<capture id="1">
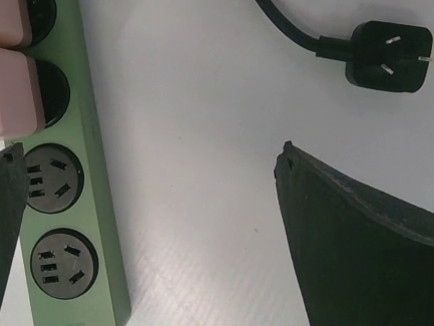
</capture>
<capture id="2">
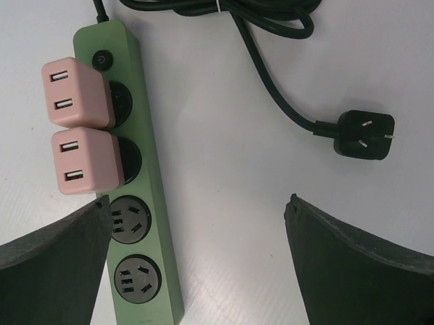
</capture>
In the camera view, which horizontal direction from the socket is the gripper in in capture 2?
Right.
